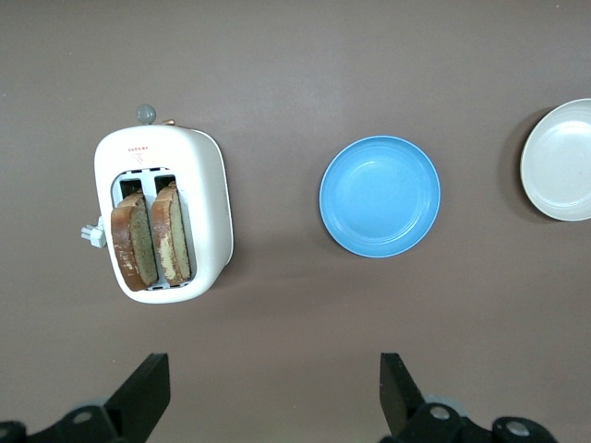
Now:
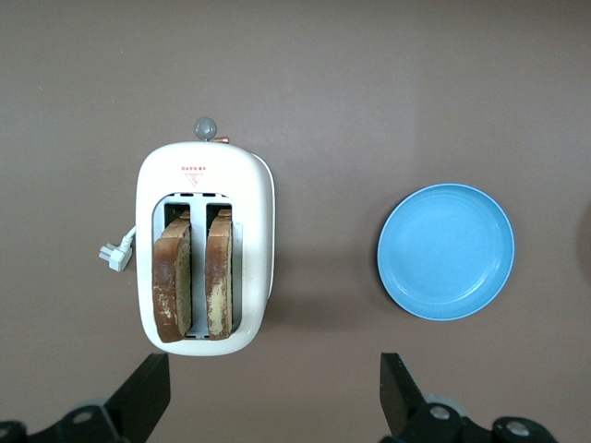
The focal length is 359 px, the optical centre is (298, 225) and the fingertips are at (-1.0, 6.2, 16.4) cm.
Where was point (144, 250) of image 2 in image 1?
[107, 221]
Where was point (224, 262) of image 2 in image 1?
[167, 220]
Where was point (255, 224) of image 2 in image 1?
[197, 189]
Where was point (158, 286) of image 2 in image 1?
[118, 245]
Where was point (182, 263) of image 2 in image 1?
[138, 226]
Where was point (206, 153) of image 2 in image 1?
[147, 135]
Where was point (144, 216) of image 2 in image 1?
[104, 194]
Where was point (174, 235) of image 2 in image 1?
[128, 205]
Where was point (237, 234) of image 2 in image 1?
[184, 199]
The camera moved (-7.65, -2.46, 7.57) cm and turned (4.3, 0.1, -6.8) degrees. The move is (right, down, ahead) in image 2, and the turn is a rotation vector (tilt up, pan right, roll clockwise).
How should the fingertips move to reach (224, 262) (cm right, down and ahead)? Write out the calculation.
In image 1: (167, 220)
Lens distortion: small
With the camera's turn undone = (167, 220) rotated by (-4.3, -0.1, 6.8) degrees = (166, 231)
Disparity in x = 166 - 224 = -58 px
Pixels from centre = 166 - 298 = -132 px
Depth = (focal length × move right - pixels from centre × move ahead) / disparity = (359 × (-7.65) - (-132) × 7.57) / (-58) = (-2746.35 - (-999.24)) / (-58) = -1747.11 / (-58) = 30.1 cm
Right of the camera = (x - centre x) × depth / focal length = (224 - 298) × 30.1 / 359 = -6.2 cm
Down from the camera = (y - centre y) × depth / focal length = (262 - 225) × 30.1 / 359 = 3.1 cm
From the fingertips = (right, down, depth) - fingertips = (-6.2, 3.1, 30.1) - (-1.0, 6.2, 16.4) = (-5.2, -3.1, 13.7) cm
Between the fingers? no
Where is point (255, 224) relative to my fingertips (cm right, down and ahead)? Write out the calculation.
In image 1: (197, 189)
Lens distortion: small
With the camera's turn undone = (197, 189) rotated by (-4.3, -0.1, 6.8) degrees = (200, 204)
Disparity in x = 200 - 255 = -55 px
Pixels from centre = 200 - 298 = -98 px
Depth = (focal length × move right - pixels from centre × move ahead) / disparity = (359 × (-7.65) - (-98) × 7.57) / (-55) = (-2746.35 - (-741.86)) / (-55) = -2004.49 / (-55) = 36.4 cm
Right of the camera = (x - centre x) × depth / focal length = (255 - 298) × 36.4 / 359 = -4.4 cm
Down from the camera = (y - centre y) × depth / focal length = (224 - 225) × 36.4 / 359 = -0.1 cm
From the fingertips = (right, down, depth) - fingertips = (-4.4, -0.1, 36.4) - (-1.0, 6.2, 16.4) = (-3.4, -6.3, 20.0) cm
Between the fingers? no
